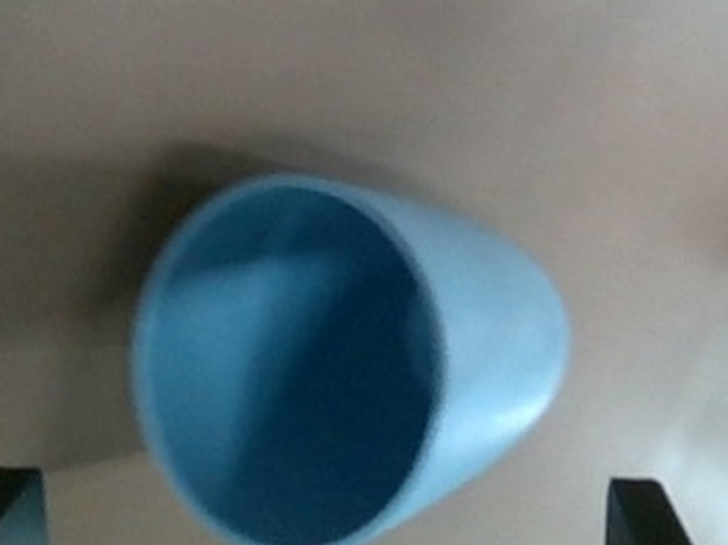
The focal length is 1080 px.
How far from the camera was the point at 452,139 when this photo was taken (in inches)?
12.08

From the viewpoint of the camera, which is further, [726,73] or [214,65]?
[726,73]

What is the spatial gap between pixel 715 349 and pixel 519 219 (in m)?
0.290

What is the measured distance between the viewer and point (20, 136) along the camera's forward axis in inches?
7.71

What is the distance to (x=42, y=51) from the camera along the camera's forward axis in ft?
0.623

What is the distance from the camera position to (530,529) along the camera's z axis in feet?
1.603

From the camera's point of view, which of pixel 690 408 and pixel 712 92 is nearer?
pixel 712 92

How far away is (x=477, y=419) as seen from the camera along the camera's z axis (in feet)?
0.786

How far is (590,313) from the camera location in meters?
0.442

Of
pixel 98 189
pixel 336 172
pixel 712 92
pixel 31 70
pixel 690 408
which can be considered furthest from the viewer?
pixel 690 408

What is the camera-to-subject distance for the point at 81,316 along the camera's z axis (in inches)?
9.01

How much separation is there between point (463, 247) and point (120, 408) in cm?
8.8

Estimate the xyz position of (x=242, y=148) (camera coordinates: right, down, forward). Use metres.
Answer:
(-0.027, -0.028, 0.242)

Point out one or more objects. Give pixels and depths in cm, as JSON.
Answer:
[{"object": "cup", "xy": [330, 366], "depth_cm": 28.8}]

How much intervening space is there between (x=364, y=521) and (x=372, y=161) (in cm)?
9.1

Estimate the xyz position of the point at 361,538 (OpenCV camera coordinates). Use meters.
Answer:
(0.000, 0.054, 0.231)

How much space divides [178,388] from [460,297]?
0.065 metres

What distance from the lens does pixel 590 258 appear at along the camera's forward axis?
0.418m
